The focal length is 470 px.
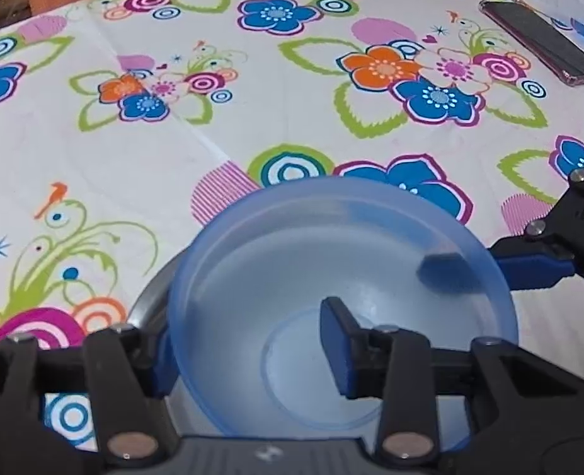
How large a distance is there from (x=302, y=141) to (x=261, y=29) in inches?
6.06

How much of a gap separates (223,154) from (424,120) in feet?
0.480

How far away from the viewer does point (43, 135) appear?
28.5 cm

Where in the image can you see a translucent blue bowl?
(340, 298)

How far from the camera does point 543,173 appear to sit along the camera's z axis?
0.983 feet

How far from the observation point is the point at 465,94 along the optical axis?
0.347 metres

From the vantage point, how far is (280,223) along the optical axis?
145 mm

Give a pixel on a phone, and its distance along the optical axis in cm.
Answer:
(542, 39), 41.7 cm

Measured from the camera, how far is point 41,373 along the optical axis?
0.276 ft

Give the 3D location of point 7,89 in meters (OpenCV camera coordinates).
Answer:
(-0.229, -0.115, 0.314)

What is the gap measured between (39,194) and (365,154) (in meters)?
0.206

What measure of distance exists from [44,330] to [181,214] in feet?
0.323

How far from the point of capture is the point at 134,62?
1.126 ft

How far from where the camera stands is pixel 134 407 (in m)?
0.071

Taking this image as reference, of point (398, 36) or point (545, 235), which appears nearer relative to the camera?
point (545, 235)

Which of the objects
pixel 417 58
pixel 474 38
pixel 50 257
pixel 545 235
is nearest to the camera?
pixel 545 235

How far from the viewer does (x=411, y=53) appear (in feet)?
1.241

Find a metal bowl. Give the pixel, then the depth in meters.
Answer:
[151, 298], 0.171 meters

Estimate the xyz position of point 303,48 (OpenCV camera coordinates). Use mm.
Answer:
(10, -157, 369)
